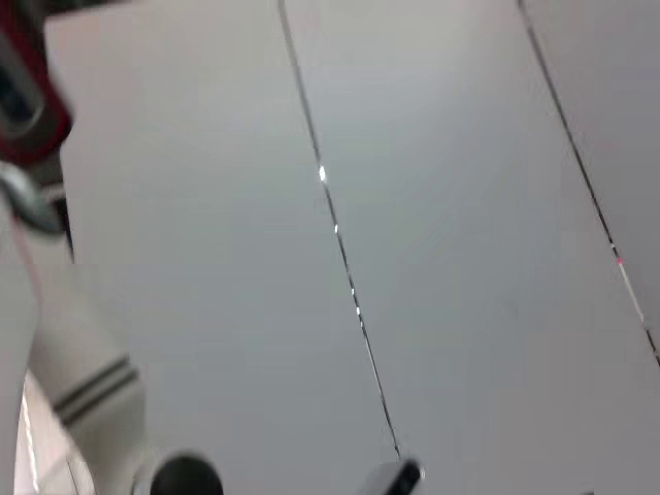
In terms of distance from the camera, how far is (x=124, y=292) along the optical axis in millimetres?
917

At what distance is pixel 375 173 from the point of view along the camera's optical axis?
981 millimetres

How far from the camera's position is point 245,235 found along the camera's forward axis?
3.108 feet

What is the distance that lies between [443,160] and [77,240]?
57.0cm

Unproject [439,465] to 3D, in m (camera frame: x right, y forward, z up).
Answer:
(0.142, 0.867, -0.299)

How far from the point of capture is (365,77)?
1023 millimetres

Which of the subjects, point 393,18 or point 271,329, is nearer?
point 271,329

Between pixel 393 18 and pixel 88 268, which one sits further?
pixel 393 18

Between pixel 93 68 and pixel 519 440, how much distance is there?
0.858 m

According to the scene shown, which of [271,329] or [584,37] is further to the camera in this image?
[584,37]

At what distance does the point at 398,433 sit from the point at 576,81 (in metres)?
0.621

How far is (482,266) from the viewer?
3.108ft

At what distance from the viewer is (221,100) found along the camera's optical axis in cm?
100.0

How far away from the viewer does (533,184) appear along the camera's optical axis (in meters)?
0.982

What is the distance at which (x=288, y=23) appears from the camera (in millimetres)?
1042

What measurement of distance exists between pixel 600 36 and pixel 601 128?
6.22 inches

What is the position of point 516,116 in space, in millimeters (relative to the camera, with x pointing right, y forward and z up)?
(288, 1011, 214)

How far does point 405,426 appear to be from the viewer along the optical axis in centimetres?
88.1

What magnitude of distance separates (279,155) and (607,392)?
23.56 inches

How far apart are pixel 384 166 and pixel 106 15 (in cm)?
51.7

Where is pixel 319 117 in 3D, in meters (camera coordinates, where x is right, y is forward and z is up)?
(-0.029, 1.004, 0.212)
